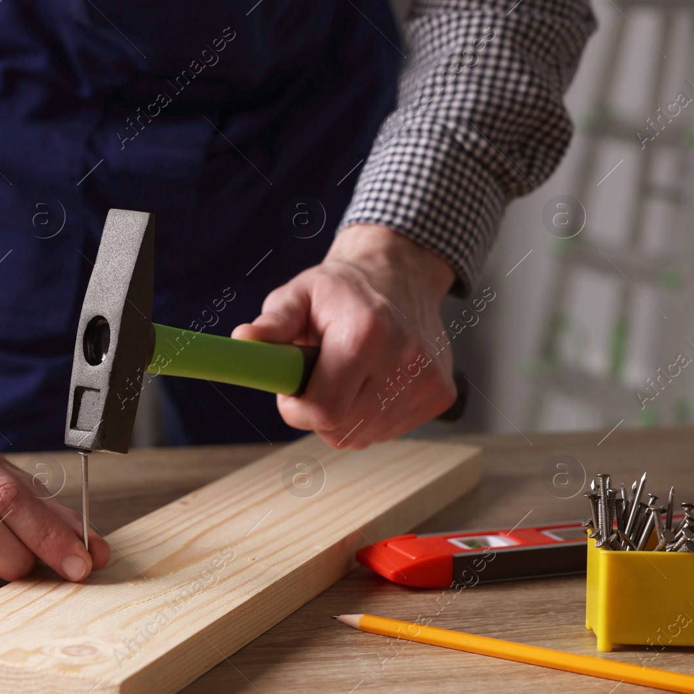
How wide is the nail @ (635, 504) from the gripper's point of view in metres? -> 0.004 m
The green hammer handle @ (251, 363) or the nail @ (635, 504): which one is nearer the camera? -> the nail
How far are the green hammer handle @ (251, 363) and the nail @ (635, 504) from each other in metres? -> 0.213 m
